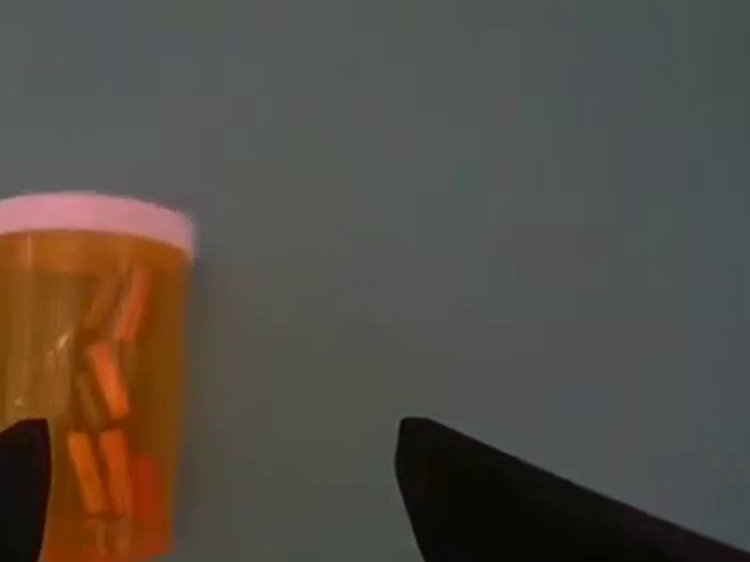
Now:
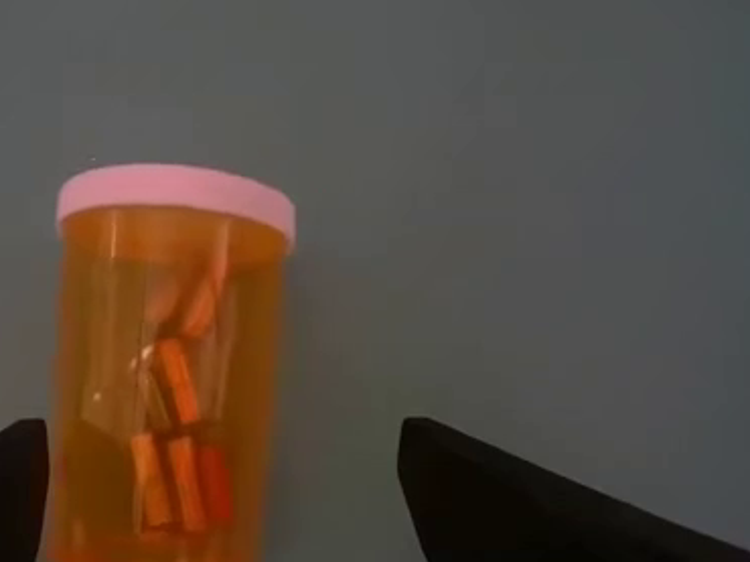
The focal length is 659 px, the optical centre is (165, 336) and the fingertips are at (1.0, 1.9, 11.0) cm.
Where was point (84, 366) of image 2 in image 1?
[5, 374]
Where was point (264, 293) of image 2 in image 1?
[170, 302]
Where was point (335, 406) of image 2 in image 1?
[236, 393]
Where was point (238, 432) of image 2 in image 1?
[153, 421]
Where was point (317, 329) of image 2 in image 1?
[216, 326]
